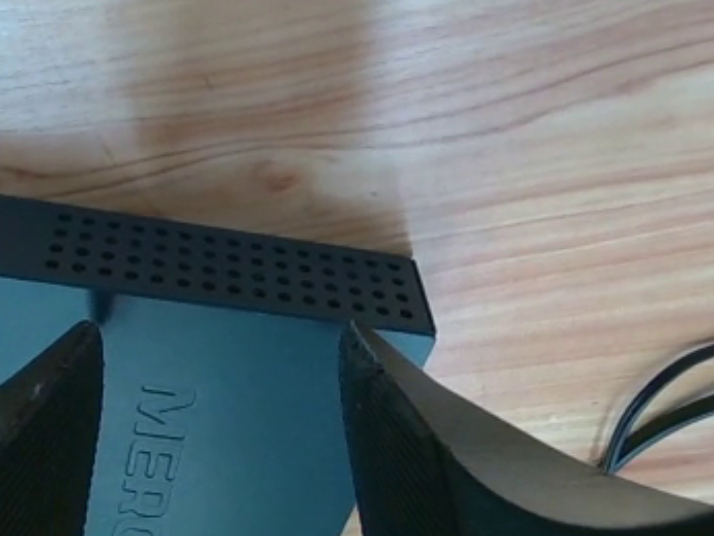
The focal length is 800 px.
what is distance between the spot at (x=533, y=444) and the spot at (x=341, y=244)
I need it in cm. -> 8.8 cm.
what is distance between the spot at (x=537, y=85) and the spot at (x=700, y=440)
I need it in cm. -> 12.7 cm.
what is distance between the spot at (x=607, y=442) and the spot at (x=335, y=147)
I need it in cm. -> 12.3 cm.
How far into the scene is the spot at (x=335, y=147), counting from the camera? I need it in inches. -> 6.3 in.
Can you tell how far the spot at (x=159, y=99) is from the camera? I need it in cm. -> 14.7 cm.
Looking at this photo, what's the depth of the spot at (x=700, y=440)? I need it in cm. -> 23.6 cm.
